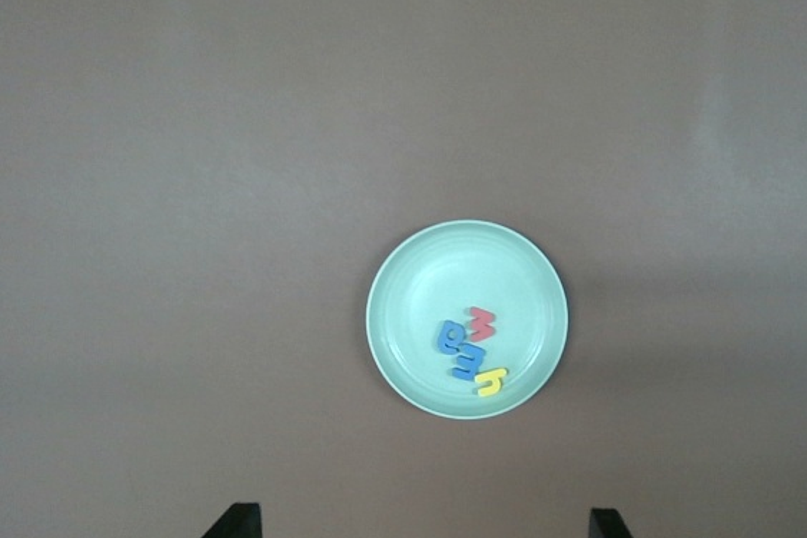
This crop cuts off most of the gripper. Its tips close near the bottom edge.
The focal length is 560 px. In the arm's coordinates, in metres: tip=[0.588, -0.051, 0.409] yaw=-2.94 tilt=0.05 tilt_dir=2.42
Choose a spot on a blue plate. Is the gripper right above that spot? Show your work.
Blue plate: at (465, 305)
Spot straight below the gripper: (441, 337)
Offset right in the picture ~ 0.025 m
Offset up in the picture ~ 0.032 m
Picture right, in the arm's axes = (cos(yaw), sin(yaw)) = (cos(-2.94), sin(-2.94)) = (-0.980, -0.200)
Picture up, in the arm's axes = (-sin(yaw), cos(yaw)) = (0.200, -0.980)
Move = offset right * picture right + offset up * picture up = 0.025 * (-0.980, -0.200) + 0.032 * (0.200, -0.980) = (-0.018, -0.036) m
New position = tip + move = (0.588, -0.051) + (-0.018, -0.036) = (0.570, -0.087) m
Distance to move = sqrt((-0.018)**2 + (-0.036)**2) = 0.040 m
Lined up (within 0.02 m)? 0.040 >= 0.02, so no
